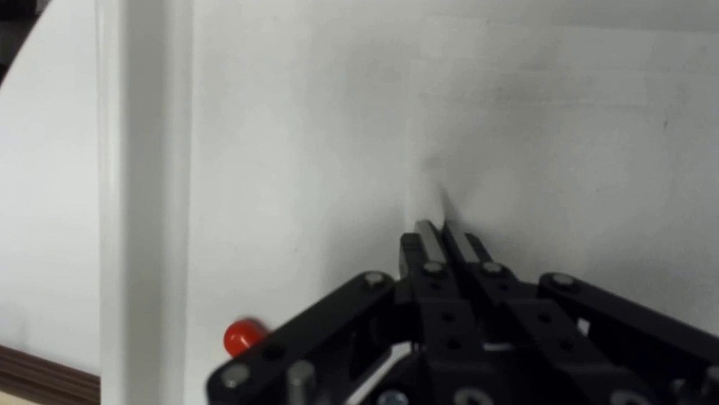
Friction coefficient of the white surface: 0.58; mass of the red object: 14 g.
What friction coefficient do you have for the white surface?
The friction coefficient of the white surface is 0.58.
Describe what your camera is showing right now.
A black two-fingered gripper with closed fingers points at a white, rimmed surface, with a small glossy red object at the lower left.
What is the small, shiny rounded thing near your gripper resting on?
It is resting on a white surface with a raised rim.
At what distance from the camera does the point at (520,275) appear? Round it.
Maybe 18cm.
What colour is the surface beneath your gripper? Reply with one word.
White
